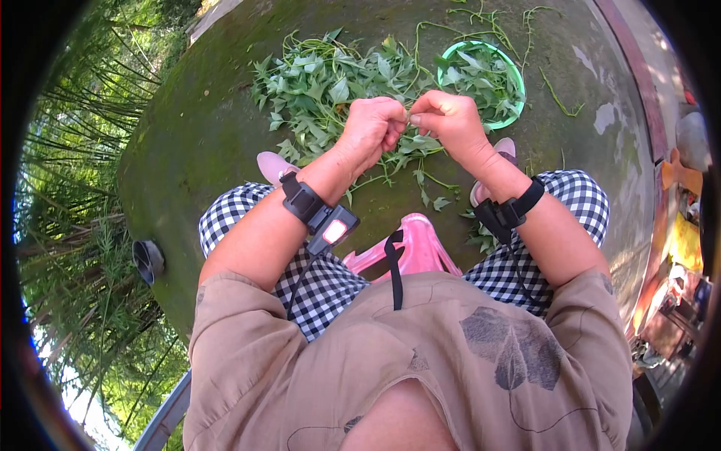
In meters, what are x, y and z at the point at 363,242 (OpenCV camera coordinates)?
(-0.021, 0.051, 0.799)

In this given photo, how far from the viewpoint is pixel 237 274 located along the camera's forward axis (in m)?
0.231

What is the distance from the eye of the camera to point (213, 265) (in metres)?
0.228

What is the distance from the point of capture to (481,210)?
1.001ft

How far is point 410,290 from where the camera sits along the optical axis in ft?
1.002

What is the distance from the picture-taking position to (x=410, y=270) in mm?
525

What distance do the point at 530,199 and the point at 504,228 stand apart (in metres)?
0.067

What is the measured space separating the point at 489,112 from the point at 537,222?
0.488 m

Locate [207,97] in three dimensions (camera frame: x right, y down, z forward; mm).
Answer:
(-691, -552, 689)

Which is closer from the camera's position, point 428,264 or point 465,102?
point 465,102

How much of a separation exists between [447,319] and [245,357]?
190 millimetres

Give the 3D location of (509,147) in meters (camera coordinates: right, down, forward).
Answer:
(0.454, -0.258, 0.621)

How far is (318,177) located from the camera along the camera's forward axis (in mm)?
260

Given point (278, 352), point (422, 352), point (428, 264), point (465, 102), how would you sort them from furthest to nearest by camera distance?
point (428, 264)
point (465, 102)
point (422, 352)
point (278, 352)

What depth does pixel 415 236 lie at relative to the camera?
640 millimetres

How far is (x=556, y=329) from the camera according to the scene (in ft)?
0.562

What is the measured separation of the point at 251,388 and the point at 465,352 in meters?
0.184

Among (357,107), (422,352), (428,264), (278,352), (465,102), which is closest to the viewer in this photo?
(278,352)

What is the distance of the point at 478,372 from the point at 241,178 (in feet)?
3.004

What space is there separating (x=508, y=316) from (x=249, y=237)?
309mm

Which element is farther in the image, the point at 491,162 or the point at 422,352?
the point at 491,162

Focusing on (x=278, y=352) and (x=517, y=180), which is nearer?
(x=278, y=352)

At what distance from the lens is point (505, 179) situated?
0.241 metres
